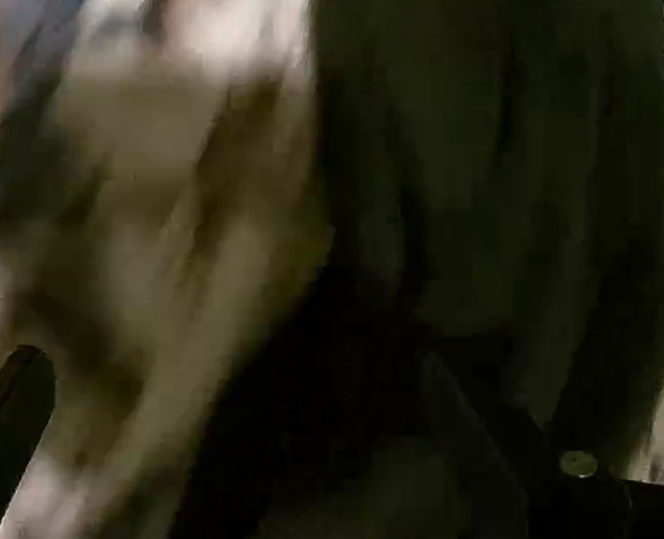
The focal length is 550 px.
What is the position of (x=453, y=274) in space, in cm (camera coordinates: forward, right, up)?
(20.7, 4.7, -0.3)

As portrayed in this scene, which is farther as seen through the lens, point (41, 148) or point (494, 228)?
point (494, 228)

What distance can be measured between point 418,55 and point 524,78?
62 mm

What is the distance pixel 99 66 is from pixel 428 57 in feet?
0.422

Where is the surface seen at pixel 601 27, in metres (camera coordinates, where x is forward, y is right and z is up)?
(0.267, 0.163, 0.132)

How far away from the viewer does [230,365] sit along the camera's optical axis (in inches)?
6.98

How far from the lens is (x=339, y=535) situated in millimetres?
183

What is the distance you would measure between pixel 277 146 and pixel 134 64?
5.7cm

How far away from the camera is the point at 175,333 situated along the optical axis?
167 millimetres

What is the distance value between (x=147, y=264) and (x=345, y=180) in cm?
7.7

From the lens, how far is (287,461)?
183 millimetres

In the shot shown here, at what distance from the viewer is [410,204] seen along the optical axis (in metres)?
0.202

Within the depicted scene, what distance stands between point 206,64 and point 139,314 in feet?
0.284

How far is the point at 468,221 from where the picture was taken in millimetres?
209

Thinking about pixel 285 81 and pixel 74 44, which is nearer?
pixel 74 44

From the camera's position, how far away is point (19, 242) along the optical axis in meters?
0.141

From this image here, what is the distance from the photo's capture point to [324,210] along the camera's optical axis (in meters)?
0.196

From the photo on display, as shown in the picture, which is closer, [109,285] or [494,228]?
[109,285]

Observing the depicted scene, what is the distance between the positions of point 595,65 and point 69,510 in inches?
12.45

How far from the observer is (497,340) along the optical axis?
0.217 m

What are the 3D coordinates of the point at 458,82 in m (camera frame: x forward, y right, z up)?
(0.213, 0.055, 0.075)
